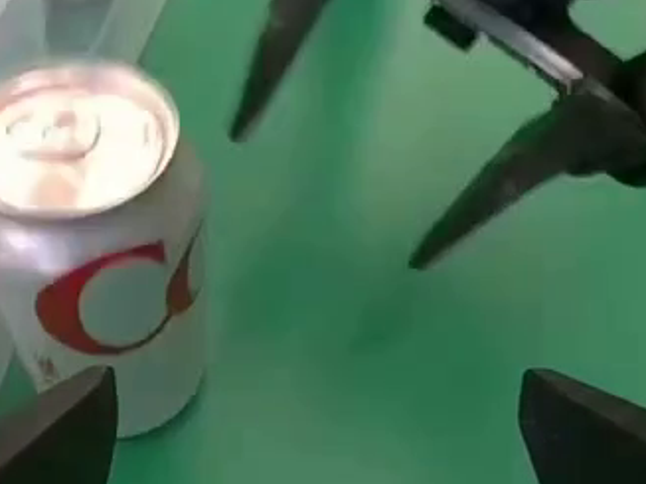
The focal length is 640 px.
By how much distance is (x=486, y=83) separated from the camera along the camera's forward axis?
404mm

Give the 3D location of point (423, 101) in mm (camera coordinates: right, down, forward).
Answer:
(58, -81, 387)

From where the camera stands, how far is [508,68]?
417 millimetres

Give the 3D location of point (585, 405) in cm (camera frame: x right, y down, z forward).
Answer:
(3.6, 2.3, 9.1)

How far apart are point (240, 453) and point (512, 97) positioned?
27.2 centimetres

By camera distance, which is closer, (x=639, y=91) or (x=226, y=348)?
(x=639, y=91)

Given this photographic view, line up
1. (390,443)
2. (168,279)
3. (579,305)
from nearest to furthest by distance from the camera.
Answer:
(168,279) → (390,443) → (579,305)

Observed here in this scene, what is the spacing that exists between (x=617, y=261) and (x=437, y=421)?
0.135 m

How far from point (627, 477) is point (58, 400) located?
76mm

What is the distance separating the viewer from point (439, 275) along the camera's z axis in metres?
0.306

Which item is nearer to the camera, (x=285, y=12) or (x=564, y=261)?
(x=285, y=12)

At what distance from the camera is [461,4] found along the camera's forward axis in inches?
8.59

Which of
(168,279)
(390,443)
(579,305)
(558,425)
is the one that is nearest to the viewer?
(558,425)

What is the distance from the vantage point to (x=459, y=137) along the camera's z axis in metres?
0.371

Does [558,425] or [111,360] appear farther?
[111,360]

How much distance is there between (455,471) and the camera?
9.71 inches

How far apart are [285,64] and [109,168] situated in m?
0.087

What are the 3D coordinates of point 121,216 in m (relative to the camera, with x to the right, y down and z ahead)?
(-0.050, -0.006, 0.155)

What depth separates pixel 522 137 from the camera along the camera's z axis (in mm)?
222

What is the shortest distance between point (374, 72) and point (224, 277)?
180 mm

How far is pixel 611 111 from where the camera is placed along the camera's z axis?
0.677 feet

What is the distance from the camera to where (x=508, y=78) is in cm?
41.1
